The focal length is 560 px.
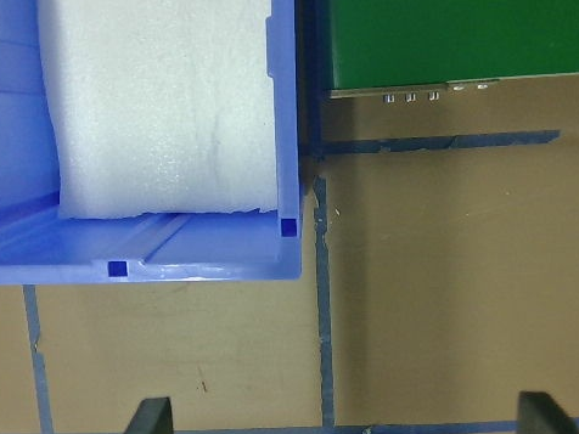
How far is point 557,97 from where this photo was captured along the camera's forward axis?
0.420 metres

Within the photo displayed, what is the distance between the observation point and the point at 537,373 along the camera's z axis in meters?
0.462

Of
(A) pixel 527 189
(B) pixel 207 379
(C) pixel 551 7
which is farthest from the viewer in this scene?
(B) pixel 207 379

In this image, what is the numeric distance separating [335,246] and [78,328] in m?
0.222

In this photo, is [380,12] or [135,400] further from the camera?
[135,400]

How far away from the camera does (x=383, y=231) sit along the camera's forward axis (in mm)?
443

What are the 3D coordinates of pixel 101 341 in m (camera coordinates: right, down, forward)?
(-0.155, 0.102, 0.469)

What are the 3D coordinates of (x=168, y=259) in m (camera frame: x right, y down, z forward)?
(-0.068, 0.024, 0.319)

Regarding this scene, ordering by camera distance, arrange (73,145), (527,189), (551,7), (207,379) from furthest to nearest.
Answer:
(207,379) > (527,189) > (73,145) > (551,7)

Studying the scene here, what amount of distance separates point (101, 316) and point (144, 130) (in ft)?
0.540

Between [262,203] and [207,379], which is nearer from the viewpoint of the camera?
[262,203]

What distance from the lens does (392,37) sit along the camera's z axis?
1.130 ft

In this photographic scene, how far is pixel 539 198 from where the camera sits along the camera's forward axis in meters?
0.434

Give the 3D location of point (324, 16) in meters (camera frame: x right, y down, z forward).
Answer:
(0.022, -0.125, 0.348)

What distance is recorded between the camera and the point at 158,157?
1.329 feet

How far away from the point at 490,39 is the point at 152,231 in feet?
0.813

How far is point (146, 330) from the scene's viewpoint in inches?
18.36

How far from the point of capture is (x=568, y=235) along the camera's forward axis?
439 mm

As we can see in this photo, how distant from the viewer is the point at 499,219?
43.8cm

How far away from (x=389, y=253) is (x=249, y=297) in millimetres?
118

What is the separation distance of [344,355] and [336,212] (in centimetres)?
12.0

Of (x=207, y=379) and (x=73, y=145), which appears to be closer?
(x=73, y=145)

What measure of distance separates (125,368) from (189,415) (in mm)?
66
